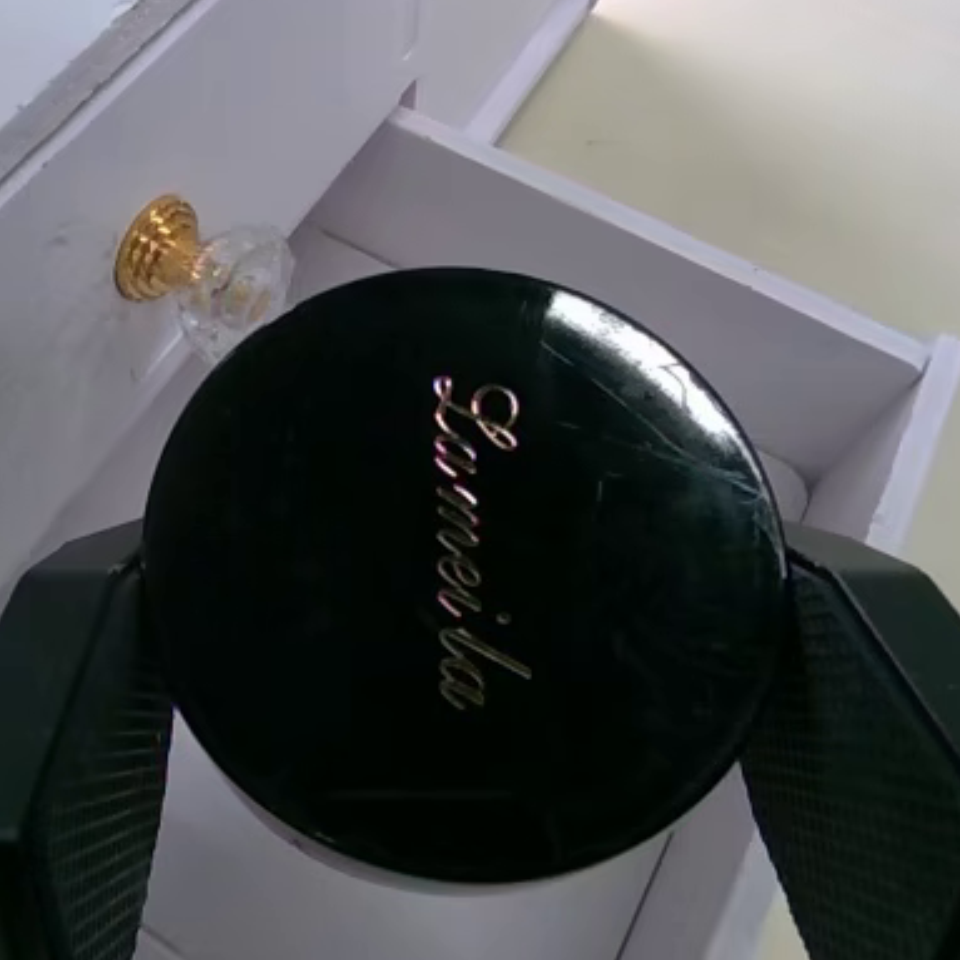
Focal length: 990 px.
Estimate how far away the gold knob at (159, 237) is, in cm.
11.1
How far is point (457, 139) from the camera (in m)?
0.18
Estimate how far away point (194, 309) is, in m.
0.12
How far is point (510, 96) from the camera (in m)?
0.25
